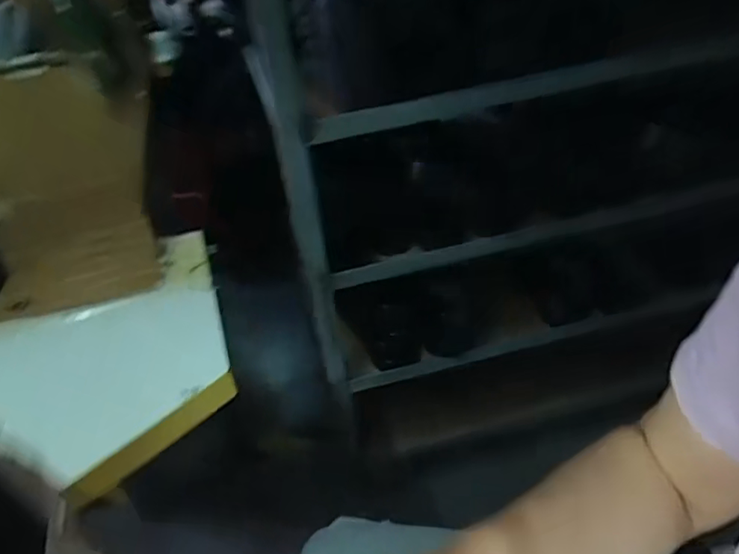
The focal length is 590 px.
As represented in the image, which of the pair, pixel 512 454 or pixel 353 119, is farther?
pixel 512 454

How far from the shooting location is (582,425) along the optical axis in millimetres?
1216

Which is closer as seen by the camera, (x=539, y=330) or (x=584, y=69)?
(x=584, y=69)

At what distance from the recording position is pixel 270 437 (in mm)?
1288

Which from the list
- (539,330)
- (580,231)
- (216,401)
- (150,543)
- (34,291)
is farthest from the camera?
(150,543)

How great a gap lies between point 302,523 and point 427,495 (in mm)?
285

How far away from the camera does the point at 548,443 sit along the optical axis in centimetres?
121.8

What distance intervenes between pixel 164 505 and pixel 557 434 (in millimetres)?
820

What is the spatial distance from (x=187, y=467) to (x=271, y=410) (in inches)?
8.35

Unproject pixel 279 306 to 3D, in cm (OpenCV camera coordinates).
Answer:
(-26.2, 8.6, 168.6)

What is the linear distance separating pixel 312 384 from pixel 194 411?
2.566 ft

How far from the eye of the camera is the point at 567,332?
1035 millimetres

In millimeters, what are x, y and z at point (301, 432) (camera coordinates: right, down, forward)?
(-153, 349, 1304)

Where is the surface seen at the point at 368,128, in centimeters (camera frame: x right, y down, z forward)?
(-0.2, -17.7, 69.8)

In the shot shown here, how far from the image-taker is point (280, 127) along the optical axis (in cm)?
67.3

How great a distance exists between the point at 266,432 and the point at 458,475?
1.386 ft

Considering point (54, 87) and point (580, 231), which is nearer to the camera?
point (54, 87)

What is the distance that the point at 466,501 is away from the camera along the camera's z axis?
3.988ft

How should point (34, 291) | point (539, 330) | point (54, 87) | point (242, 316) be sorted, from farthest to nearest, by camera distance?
1. point (242, 316)
2. point (539, 330)
3. point (34, 291)
4. point (54, 87)

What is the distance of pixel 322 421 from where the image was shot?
1.31 metres

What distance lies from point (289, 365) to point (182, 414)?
1243 mm

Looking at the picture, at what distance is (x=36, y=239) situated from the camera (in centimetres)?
68.5

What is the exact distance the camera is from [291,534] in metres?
1.24
